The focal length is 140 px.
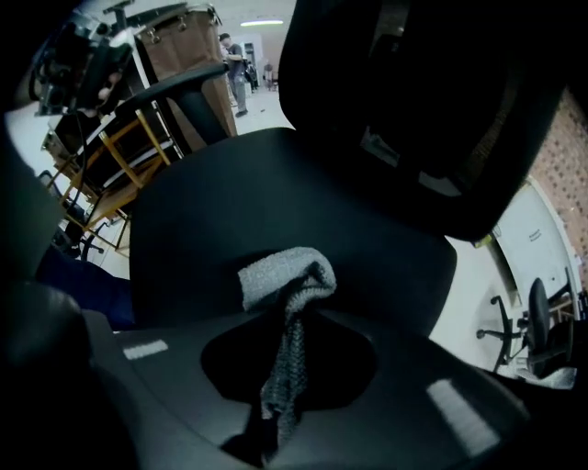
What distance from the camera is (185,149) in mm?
568

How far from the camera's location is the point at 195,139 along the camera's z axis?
0.553 m
